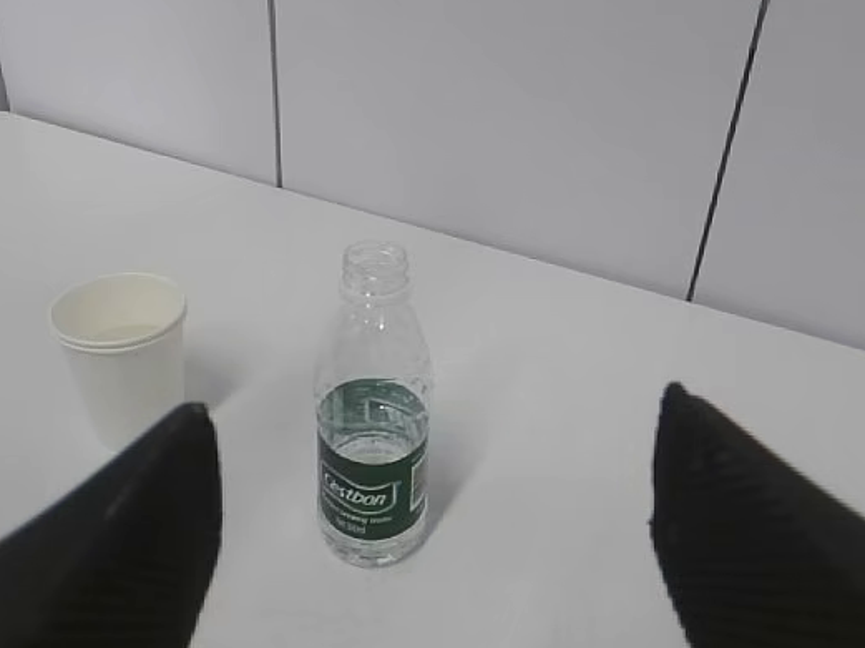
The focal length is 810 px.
Input: Would the robot find the bottle too wide for its fingers, which open to 0.03 meters? Reply YES or NO.
Output: YES
Input: Considering the location of the bottle at column 374, row 366, what displacement along the camera's left/right, up/down and forward/back would the cup at column 117, row 323 need to reach it? (Unit: m)
Output: 0.169 meters right, 0.013 meters down, 0.123 meters back
Input: As seen in the frame, should the cup be carried up or down to reach the green label?
Output: Down
Input: To get the green label over to the cup, would it have to go right or left in the image?
Output: Left
